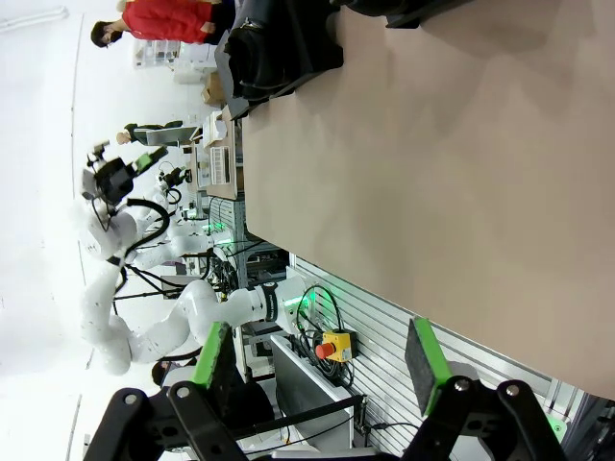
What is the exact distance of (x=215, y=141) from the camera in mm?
2322

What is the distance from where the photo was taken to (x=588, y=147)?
227 mm

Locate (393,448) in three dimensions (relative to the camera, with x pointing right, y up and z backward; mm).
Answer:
(219, -542, -766)

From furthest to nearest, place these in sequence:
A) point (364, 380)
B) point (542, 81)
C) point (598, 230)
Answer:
point (364, 380)
point (542, 81)
point (598, 230)

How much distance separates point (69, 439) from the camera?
2.48 m

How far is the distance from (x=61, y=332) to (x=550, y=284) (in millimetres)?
6002

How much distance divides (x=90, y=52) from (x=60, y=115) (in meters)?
1.15

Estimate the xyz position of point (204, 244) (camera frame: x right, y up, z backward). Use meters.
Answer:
(-0.668, -0.046, -2.177)

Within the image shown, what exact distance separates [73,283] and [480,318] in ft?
18.45

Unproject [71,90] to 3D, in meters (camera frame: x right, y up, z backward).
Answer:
(-3.704, 2.296, -4.234)

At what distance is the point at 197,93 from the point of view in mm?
5099

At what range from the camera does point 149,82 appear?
4.76 metres

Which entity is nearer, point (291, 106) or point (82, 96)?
point (291, 106)

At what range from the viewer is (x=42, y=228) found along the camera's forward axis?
13.844ft

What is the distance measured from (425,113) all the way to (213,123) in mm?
2106

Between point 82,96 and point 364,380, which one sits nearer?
point 364,380

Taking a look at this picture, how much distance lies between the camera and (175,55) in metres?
4.38

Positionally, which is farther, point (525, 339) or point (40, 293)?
point (40, 293)

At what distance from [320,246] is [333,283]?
0.28m

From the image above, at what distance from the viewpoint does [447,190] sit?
39.9cm

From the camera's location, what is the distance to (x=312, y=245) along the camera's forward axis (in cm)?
76.0

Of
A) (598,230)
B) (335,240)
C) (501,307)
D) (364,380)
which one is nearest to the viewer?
(598,230)

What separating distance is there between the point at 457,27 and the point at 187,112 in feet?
17.91
